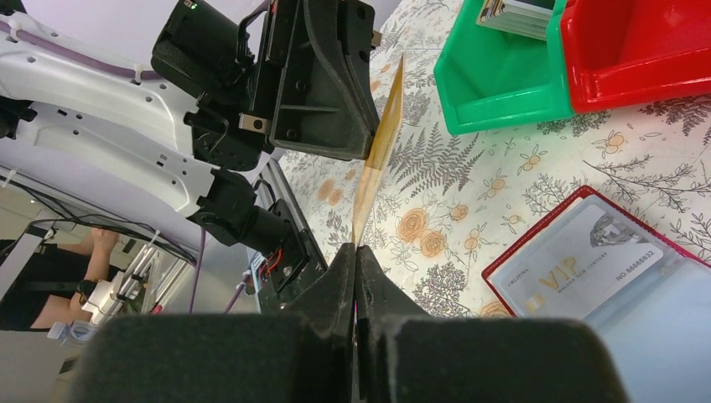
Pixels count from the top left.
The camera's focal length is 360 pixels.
Range to the spot at pixel 388,233? Roughly is fine.
Its depth is about 41 cm.
What's the distance to the spot at pixel 56,232 from the camera position? Roughly is fine.
Roughly 72 cm.
At what distance from the camera does the spot at pixel 68,64 appear? Roughly is fine.
Maybe 31 cm.
how far away is the spot at pixel 61,375 from the camera in this shot
Roughly is fine.
About 208 cm from the camera.
